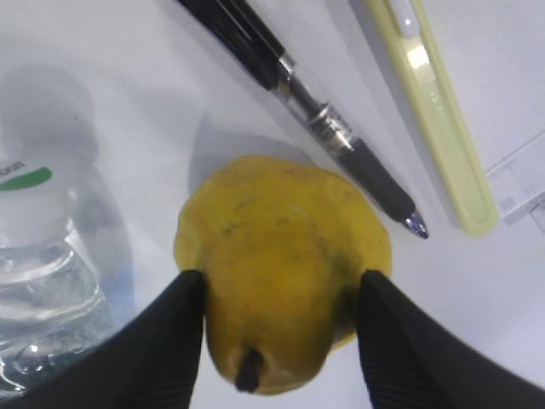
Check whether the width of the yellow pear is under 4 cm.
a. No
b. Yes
a

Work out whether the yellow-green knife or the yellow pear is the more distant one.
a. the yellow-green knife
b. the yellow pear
a

